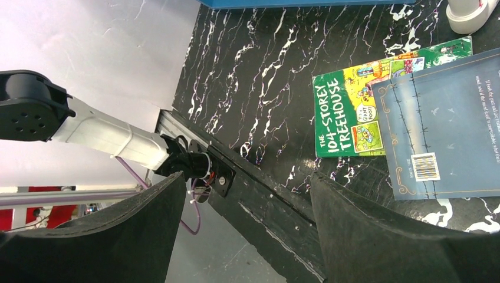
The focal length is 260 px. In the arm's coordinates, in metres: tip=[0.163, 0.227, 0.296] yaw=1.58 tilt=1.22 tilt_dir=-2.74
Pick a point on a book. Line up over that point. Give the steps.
Book: pixel (438, 102)
Spot straight below the gripper: (394, 181)
Error right in the image: about 0.068 m
Error up in the image: about 0.082 m
Image right, in the arm's axes = (cos(yaw), sin(yaw)) = (cos(1.58), sin(1.58)) = (-0.009, 1.000)
Image up, in the arm's axes = (-sin(yaw), cos(yaw)) = (-1.000, -0.009)
Move = error right * image right + error up * image up = 0.068 * (-0.009, 1.000) + 0.082 * (-1.000, -0.009) = (-0.083, 0.067) m
New position = tip + move = (0.163, 0.227) + (-0.083, 0.067) = (0.080, 0.294) m
Distance to move = sqrt((-0.083)^2 + 0.067^2) = 0.107 m
Lined up to begin with (within 0.02 m)? 0.107 >= 0.02, so no
